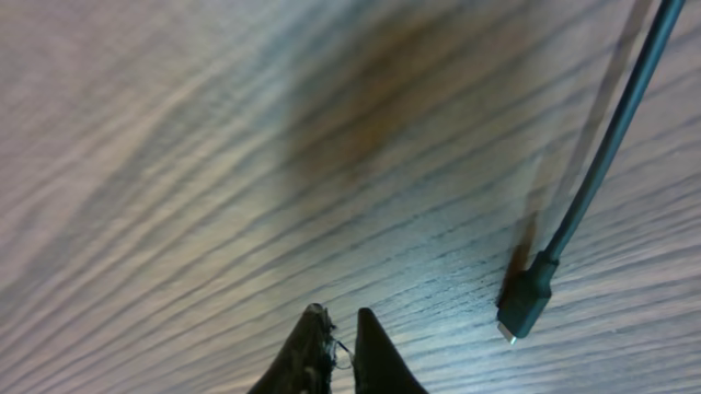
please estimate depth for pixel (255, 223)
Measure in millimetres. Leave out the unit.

132

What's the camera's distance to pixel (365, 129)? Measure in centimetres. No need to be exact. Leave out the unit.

11

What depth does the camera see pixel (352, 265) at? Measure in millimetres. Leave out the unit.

134

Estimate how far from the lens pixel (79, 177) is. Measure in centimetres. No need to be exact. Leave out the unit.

13

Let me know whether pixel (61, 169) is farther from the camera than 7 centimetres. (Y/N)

Y

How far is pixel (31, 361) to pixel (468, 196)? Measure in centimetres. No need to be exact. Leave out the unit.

24

